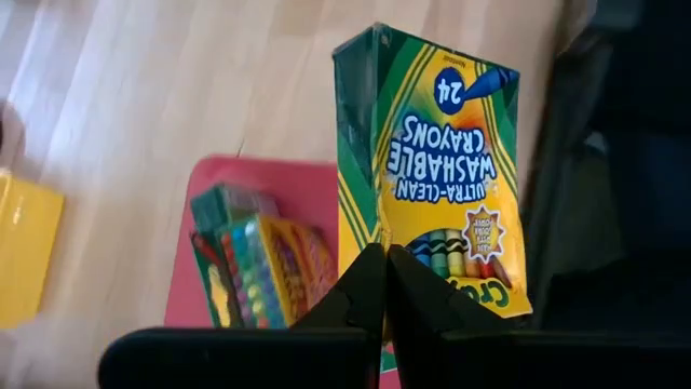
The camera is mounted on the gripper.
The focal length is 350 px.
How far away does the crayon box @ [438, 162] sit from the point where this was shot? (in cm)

11.9

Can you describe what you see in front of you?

A green and yellow crayon box is upside down in view, right by my gripper. Behind it, more colourful packaging rests on a reddish-pink surface or container, on top of a pale wood-look surface. There is also something yellow at the left edge and a dark area on the right.

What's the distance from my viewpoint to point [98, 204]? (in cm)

35.0

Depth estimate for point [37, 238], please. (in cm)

33.3

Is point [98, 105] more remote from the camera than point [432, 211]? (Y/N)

Y.

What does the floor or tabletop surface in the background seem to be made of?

It seems to be made of light-coloured wood, or something with a wood-like finish.

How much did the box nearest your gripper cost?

I can't tell its price from here.

